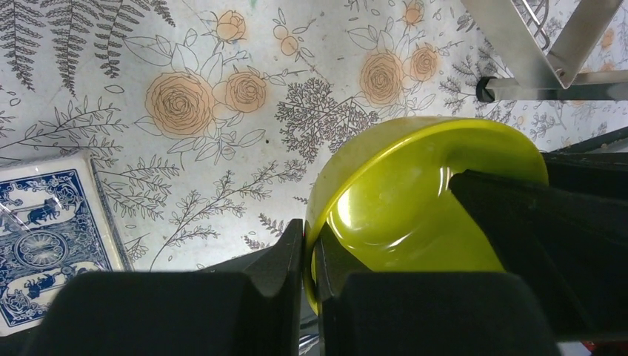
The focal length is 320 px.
**Question:** What's the camera's distance to the spot at (140, 156) (cm)?
**Answer:** Around 19.4 cm.

**Question:** How far off is the spot at (370, 15) from whoever took this picture (cm)?
**Answer:** Estimated at 22.9 cm.

**Question:** Can you tell how far the spot at (272, 72) is from the camera (cm)?
**Answer:** The spot at (272, 72) sits about 21.2 cm away.

**Question:** In terms of distance from the camera, does the spot at (264, 39) exceed the spot at (276, 280)? (Y/N)
**Answer:** Y

